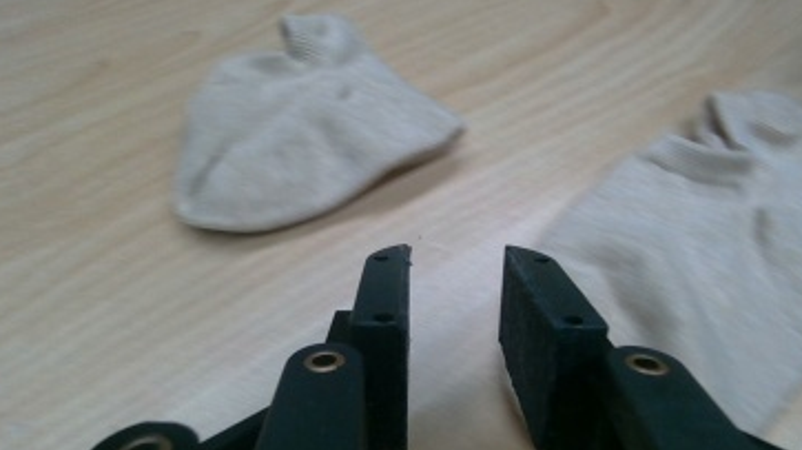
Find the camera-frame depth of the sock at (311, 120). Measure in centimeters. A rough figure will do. about 17 cm
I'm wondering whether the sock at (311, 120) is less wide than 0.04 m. no
